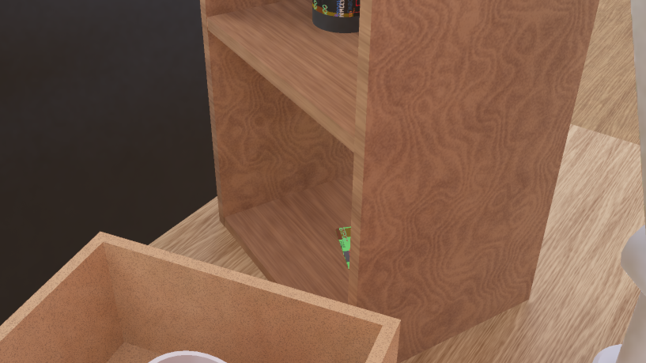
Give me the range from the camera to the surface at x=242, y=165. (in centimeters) 77.8
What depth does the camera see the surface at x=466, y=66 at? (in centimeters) 50.3
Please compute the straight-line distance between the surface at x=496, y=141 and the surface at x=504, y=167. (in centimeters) 3.1
